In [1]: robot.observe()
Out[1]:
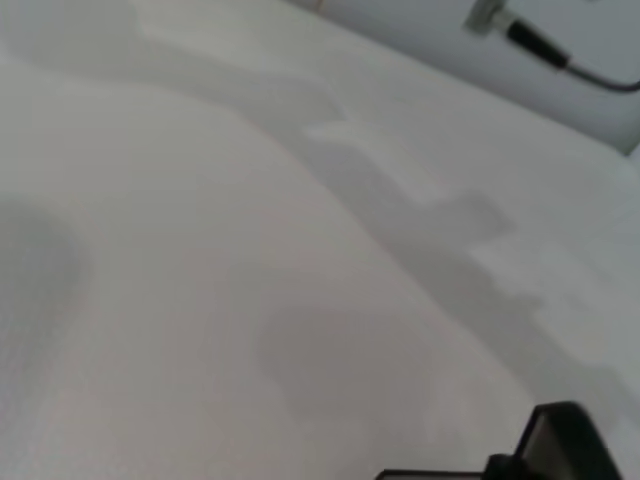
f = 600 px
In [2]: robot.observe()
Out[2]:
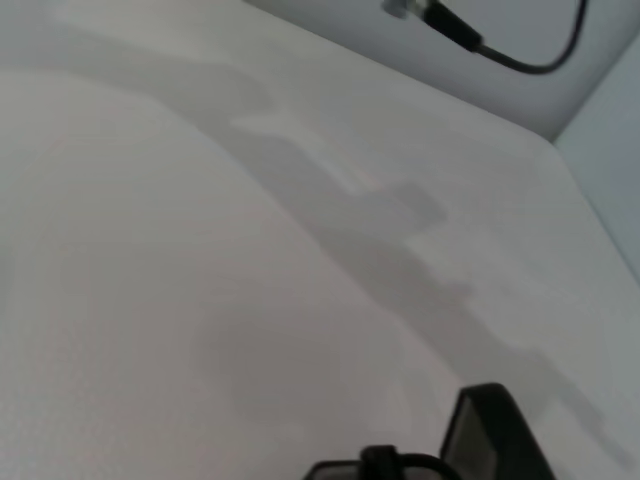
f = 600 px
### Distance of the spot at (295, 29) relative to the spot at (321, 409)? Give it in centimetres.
44 cm.

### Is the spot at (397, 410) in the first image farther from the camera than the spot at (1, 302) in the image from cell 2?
Yep.

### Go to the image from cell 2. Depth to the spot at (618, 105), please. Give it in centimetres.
65 cm.

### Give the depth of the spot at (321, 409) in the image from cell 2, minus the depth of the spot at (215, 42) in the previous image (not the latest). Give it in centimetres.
-20 cm.

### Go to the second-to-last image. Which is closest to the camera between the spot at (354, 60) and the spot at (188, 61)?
The spot at (188, 61).

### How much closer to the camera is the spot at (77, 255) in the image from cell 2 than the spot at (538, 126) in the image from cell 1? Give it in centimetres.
40 cm.

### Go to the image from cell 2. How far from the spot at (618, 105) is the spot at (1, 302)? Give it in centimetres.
62 cm.

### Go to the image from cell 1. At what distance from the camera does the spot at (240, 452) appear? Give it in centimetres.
25 cm.

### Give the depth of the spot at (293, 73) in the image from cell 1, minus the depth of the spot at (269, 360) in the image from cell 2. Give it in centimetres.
22 cm.

